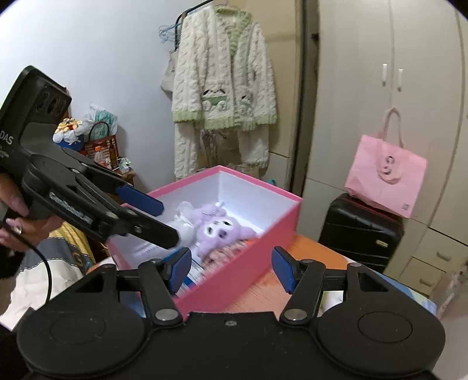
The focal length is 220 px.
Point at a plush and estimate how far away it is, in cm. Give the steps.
Pixel: (221, 231)
Endpoints: (214, 216), (226, 245)
Size in pixels = √((226 - 214)² + (245 - 216)²) = 31 px
Real size ≈ 5.6 cm
Depth = focal length × real size / size in pixels = 220 × 5.6 / 31 = 39.7 cm
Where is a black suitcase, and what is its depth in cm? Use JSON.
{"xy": [366, 234], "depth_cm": 74.5}
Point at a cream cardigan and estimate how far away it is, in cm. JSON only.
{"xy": [223, 81], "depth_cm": 89.6}
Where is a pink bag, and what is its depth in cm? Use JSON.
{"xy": [385, 176], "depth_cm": 71.1}
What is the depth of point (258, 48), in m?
0.916
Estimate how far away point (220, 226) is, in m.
0.371
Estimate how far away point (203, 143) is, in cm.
156.0
